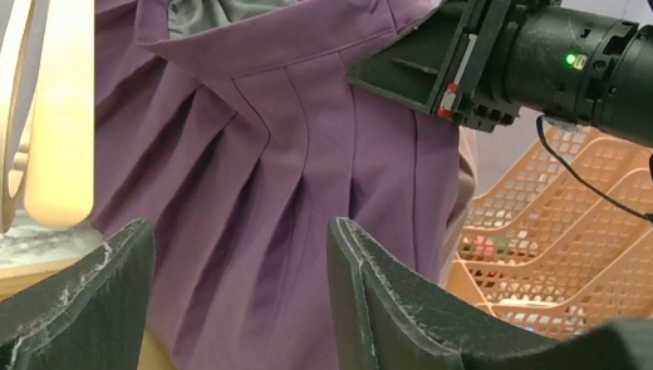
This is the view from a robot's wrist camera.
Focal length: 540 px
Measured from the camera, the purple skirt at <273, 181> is 17 inches away.
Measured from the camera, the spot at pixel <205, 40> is 15 inches away.
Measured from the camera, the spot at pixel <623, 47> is 11 inches away.
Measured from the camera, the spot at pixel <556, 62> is 11 inches away.
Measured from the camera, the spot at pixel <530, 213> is 35 inches away.
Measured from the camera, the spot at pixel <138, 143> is 19 inches away.
